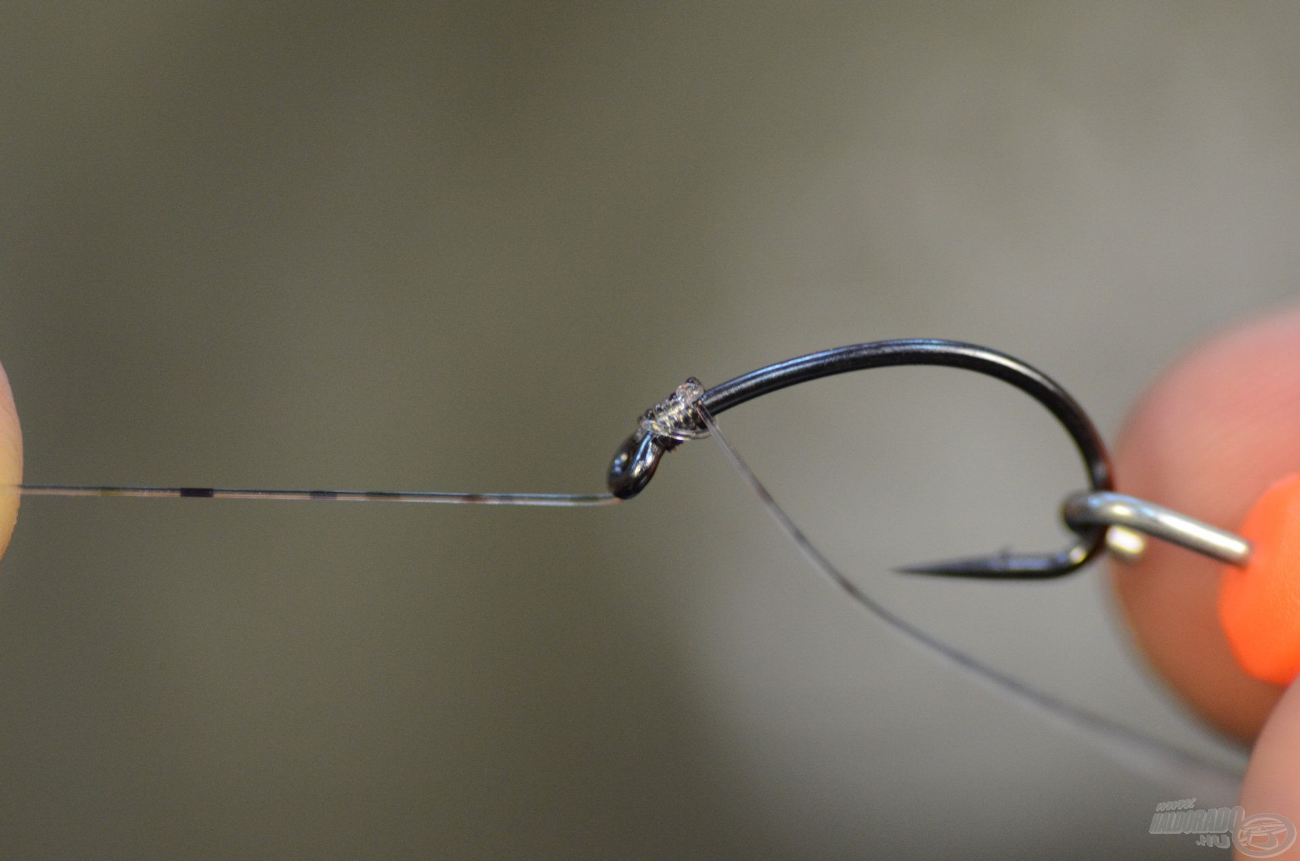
Query: How far away from the viewer does the fishing line seen at (994, 679) sit?
Options: 0.06 m | 0.09 m
Result: 0.06 m
